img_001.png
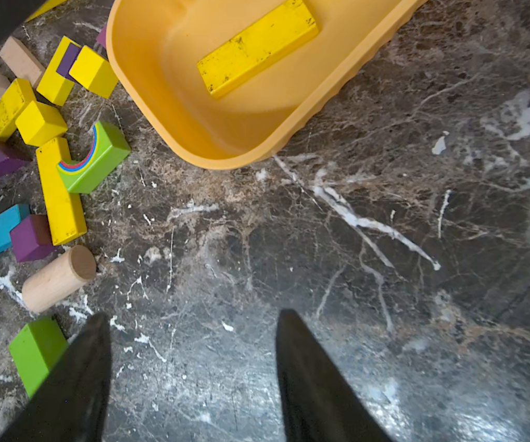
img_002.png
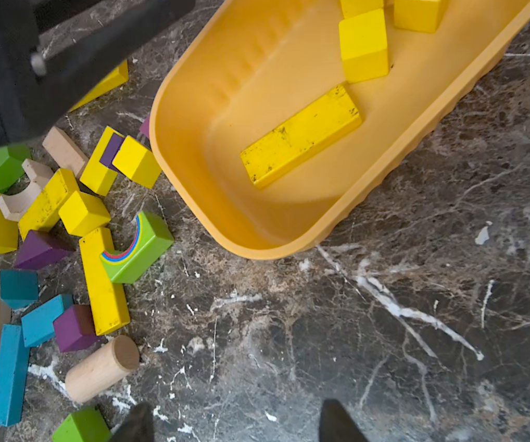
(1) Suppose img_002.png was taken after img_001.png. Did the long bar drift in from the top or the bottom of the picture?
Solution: The top
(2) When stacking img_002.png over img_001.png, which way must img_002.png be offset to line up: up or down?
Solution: Up
